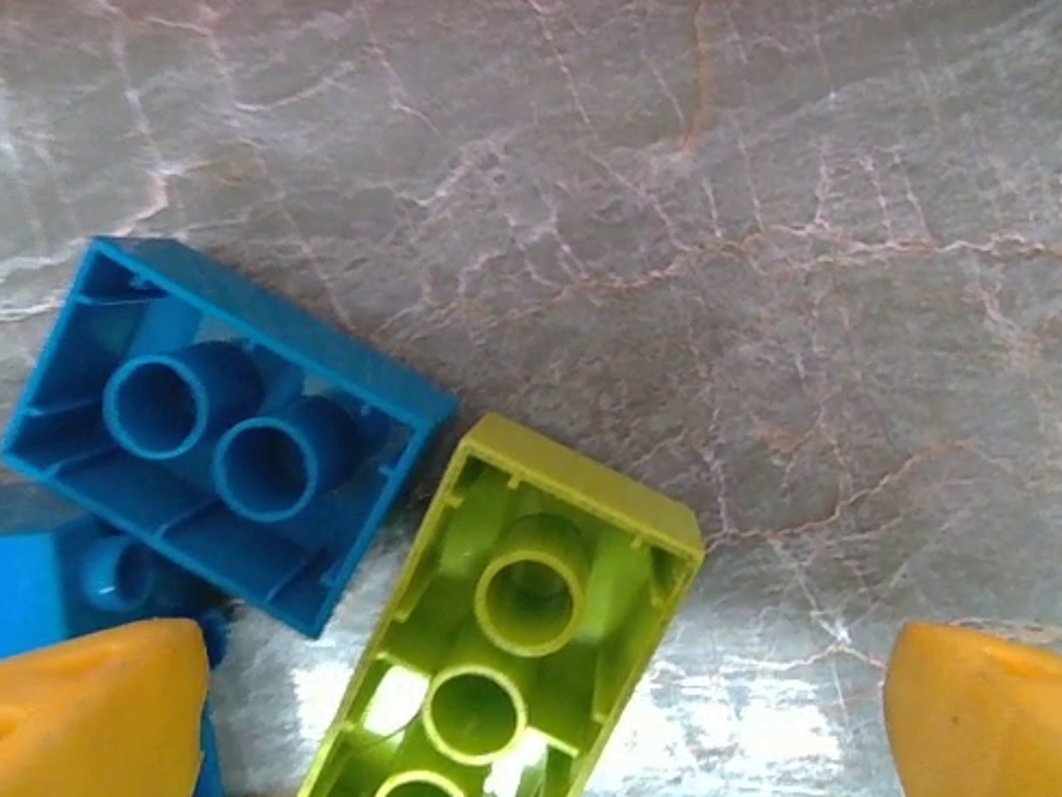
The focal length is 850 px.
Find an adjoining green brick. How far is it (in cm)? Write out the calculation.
Location: (516, 700)
Edge pixels: (373, 639), (600, 750)
Apparent size = sqrt((600 - 373)^2 + (750 - 639)^2) = 253 px
Actual size: about 3.1 cm
Depth = focal length * actual size / apparent size = 850 * 3.1 / 253 = 10.4 cm
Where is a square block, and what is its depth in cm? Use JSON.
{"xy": [201, 414], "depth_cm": 10.4}
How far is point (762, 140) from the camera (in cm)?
11.6
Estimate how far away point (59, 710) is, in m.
0.070
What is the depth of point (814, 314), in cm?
11.8
